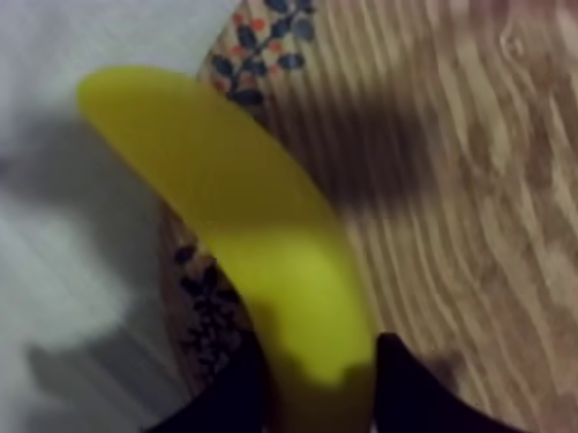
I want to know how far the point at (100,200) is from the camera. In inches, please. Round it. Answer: About 7 inches
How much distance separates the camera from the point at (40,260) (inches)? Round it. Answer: About 7 inches
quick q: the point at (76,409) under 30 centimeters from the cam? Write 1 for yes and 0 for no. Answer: 1
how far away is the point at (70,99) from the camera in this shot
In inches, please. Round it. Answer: About 6 inches
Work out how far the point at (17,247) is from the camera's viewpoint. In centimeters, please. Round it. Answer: About 17 centimeters
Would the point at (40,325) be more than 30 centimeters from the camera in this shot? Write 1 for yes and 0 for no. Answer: 0
